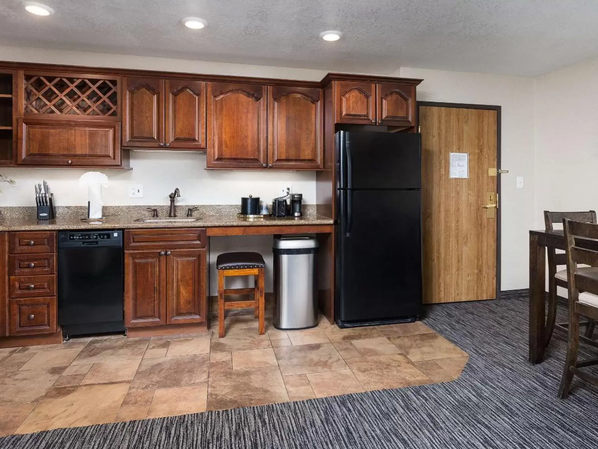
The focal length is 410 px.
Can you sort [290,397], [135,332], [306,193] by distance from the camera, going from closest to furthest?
1. [290,397]
2. [135,332]
3. [306,193]

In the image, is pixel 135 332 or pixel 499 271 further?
pixel 499 271

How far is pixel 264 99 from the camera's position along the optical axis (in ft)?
11.5

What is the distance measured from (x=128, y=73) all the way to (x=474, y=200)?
10.9 ft

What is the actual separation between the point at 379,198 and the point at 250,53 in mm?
1649

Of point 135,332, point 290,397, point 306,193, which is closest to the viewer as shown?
point 290,397

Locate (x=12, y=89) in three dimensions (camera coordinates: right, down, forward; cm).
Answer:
(-227, -106, 333)

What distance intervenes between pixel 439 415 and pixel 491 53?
293cm

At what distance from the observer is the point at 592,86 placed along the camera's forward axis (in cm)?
353

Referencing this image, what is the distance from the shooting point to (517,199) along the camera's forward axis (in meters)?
4.14

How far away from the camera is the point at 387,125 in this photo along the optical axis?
349 centimetres

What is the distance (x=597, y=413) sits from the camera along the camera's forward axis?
6.58ft

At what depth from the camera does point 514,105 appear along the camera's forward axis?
4110 mm

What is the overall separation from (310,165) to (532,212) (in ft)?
7.97

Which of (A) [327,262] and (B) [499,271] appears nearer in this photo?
(A) [327,262]

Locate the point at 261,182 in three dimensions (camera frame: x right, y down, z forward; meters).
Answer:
(-0.35, -0.39, 3.88)

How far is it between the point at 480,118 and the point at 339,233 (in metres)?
1.96

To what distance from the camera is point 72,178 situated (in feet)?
11.7

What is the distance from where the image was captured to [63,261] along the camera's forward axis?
300 cm

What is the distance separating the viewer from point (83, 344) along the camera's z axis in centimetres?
303

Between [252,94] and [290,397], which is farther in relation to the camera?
[252,94]

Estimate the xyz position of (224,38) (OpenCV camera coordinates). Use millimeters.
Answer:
(-569, -1421, 3167)

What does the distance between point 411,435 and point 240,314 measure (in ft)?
7.04
